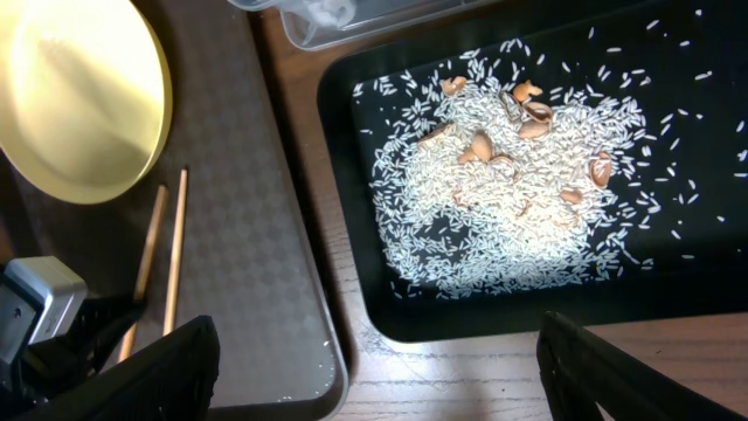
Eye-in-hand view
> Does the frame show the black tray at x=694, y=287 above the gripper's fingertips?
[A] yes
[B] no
A
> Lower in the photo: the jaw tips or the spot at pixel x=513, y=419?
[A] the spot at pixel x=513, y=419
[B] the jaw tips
A
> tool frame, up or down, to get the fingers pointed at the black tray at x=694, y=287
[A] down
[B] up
A
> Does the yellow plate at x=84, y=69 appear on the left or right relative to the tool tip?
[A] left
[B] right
A
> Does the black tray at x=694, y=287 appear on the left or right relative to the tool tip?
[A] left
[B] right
B
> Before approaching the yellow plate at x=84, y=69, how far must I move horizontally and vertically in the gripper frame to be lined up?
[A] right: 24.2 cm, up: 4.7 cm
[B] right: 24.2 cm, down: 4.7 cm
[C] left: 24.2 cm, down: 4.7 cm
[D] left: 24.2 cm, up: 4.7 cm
D
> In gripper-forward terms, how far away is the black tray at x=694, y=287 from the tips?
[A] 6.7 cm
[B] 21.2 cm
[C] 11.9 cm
C
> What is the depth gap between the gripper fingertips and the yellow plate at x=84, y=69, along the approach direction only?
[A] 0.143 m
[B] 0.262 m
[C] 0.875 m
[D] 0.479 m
B
